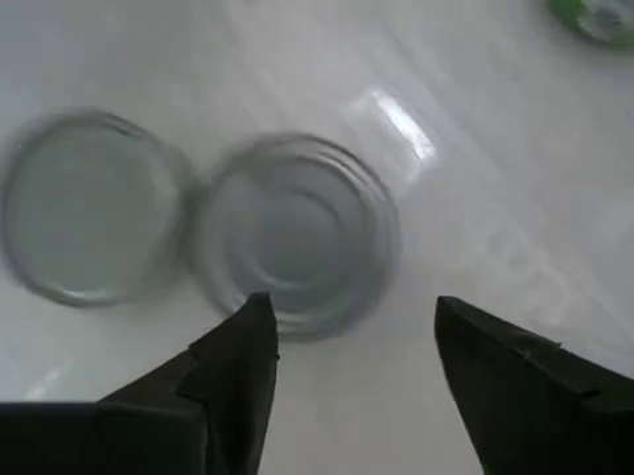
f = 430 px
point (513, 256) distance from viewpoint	0.20 m
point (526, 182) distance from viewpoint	0.20 m
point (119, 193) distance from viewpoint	0.18 m
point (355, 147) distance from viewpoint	0.21 m
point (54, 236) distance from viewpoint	0.18 m
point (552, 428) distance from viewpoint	0.06 m
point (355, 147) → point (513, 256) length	0.09 m
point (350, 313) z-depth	0.17 m
